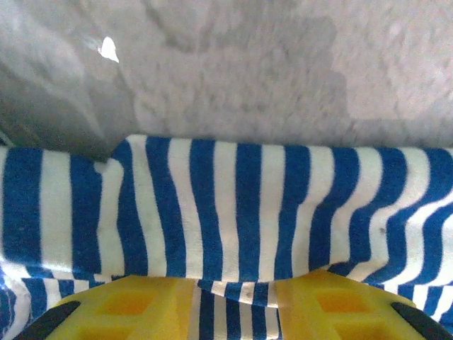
Prompt: What depth would a depth sensor at the camera report for the striped cloth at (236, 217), in inches?
Response: 2.4 in

Prompt: to point at the striped cloth how must the gripper move in left right and up down
Report lengths in inches.
Response: 0.0 in to the right / 1.4 in up

